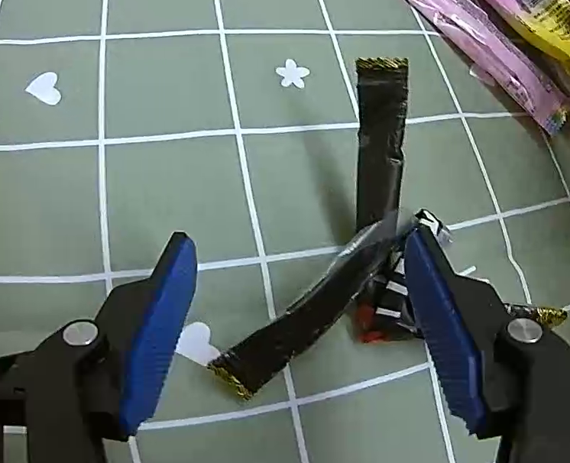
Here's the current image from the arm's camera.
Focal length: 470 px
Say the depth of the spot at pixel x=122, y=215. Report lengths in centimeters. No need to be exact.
About 15cm
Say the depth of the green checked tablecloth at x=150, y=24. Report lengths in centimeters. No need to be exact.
About 17cm
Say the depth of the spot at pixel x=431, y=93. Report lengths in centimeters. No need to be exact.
About 19cm
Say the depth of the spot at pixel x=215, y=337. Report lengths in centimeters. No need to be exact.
About 14cm
